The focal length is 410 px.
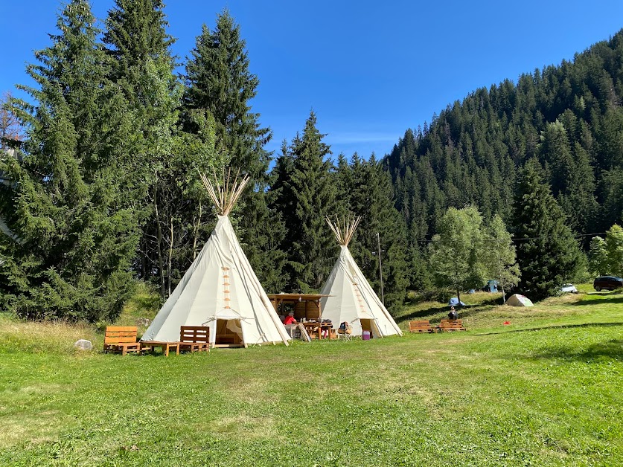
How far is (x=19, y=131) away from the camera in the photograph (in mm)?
28750

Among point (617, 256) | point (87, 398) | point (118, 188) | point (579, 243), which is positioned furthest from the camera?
point (579, 243)

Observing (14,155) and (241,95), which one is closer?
(14,155)

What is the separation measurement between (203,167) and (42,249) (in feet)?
30.7

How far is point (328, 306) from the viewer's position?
68.3ft

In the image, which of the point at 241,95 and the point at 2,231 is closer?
the point at 2,231

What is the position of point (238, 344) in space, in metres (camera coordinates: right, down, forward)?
(-2.53, 3.86, 14.17)

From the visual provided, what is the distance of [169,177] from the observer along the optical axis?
24.5 meters

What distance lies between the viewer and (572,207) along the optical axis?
72.7 metres

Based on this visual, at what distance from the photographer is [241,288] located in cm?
1506

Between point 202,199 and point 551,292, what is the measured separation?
92.3ft

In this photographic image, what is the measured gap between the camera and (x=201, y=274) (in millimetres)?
15000

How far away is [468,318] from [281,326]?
1771 centimetres

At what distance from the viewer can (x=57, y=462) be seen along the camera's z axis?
3.96 meters

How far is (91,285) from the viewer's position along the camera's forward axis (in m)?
15.6

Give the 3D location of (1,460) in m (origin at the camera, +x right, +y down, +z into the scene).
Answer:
(-3.01, 2.21, 3.97)

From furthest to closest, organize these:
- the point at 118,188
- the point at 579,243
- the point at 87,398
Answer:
the point at 579,243 > the point at 118,188 > the point at 87,398

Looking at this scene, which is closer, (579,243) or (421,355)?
(421,355)

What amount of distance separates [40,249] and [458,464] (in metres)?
16.4

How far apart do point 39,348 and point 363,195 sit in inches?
1215

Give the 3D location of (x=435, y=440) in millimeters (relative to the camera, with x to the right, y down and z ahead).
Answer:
(1351, 2267, 4473)

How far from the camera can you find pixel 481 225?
4903 cm

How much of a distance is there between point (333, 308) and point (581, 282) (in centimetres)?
4068
